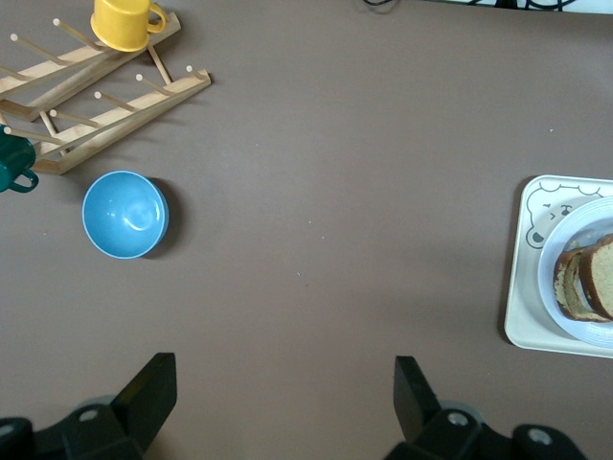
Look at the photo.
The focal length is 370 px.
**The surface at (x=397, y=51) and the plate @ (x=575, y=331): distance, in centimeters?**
50

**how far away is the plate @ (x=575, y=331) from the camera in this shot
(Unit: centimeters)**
54

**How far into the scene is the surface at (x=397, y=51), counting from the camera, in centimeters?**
57

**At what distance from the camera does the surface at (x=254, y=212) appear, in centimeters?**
61

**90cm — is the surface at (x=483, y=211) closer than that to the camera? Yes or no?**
Yes

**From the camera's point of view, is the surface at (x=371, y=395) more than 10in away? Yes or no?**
Yes

